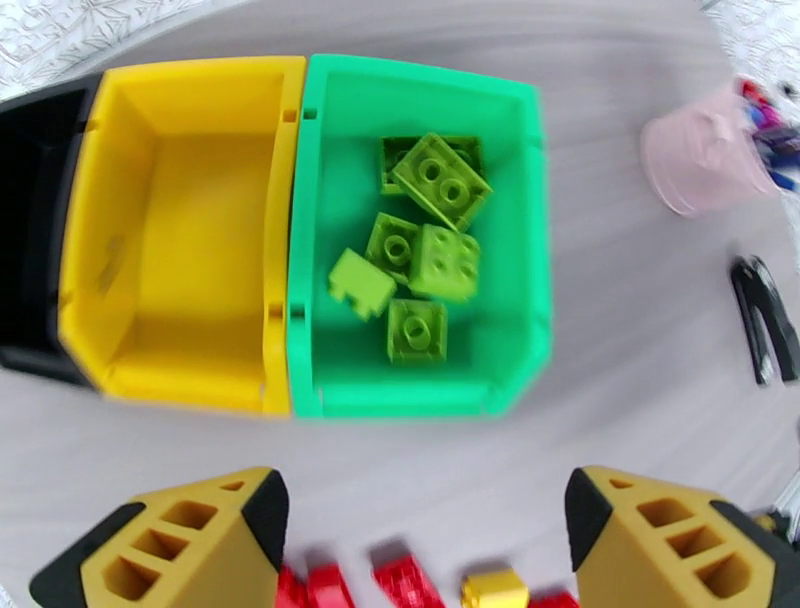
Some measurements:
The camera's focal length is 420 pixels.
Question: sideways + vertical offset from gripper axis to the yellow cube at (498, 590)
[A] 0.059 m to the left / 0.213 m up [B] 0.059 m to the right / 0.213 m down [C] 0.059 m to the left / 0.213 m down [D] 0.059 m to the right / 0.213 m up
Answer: B

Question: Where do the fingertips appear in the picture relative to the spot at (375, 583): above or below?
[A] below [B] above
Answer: B

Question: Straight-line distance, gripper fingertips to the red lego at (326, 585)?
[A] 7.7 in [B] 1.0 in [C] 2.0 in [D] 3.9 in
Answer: A

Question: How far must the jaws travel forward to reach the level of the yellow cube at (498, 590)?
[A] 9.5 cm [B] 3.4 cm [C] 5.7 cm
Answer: C

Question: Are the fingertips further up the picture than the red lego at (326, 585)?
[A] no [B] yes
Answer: B

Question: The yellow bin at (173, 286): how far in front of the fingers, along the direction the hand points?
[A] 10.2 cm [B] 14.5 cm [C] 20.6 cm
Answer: B

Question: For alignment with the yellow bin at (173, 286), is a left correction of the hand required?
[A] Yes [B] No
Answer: A

